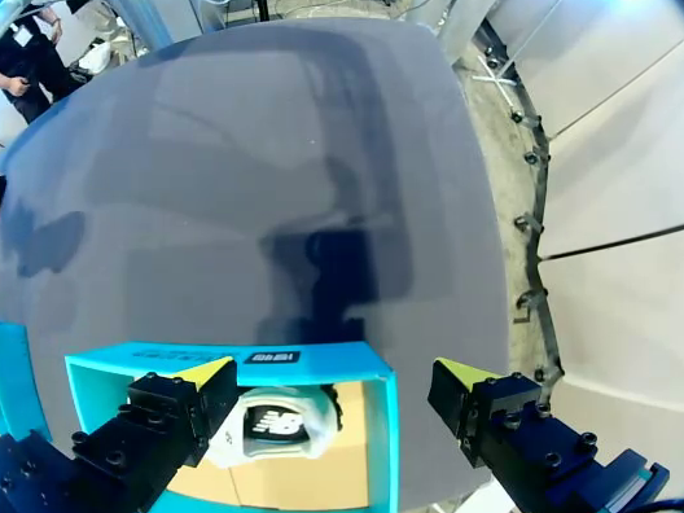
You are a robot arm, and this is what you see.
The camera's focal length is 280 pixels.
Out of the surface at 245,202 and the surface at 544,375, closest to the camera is the surface at 245,202.
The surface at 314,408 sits 243 mm from the camera.
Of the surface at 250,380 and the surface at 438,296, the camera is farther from the surface at 438,296.
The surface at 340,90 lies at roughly 401 mm from the camera.
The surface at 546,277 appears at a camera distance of 1052 mm.
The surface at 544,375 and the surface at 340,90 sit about 1620 mm from each other.
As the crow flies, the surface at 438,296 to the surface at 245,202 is 300 mm.
